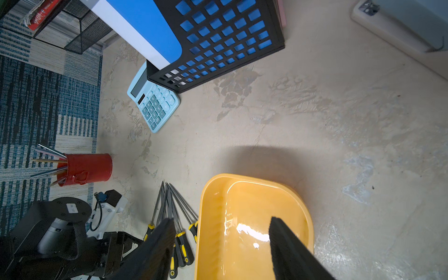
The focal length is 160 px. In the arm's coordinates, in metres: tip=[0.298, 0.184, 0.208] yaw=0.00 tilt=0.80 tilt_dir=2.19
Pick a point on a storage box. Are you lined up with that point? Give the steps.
Storage box: at (255, 201)
Spot straight below the gripper: (282, 189)
Error right in the image ≈ -0.048 m
Error up in the image ≈ -0.023 m
Image right, in the arm's axes = (cos(yaw), sin(yaw)) = (cos(0.00), sin(0.00)) = (1.000, 0.000)
Image up, in the arm's axes = (-sin(yaw), cos(yaw)) = (0.000, 1.000)
Move = error right × image right + error up × image up = -0.048 × (1.000, 0.000) + (-0.023) × (0.000, 1.000) = (-0.048, -0.023) m
Goal = tip + move = (0.298, 0.184) + (-0.048, -0.023) = (0.250, 0.161) m
Length of the move = √((-0.048)² + (-0.023)²) = 0.053 m
Lined up (within 0.02 m)? 0.053 ≥ 0.02, so no
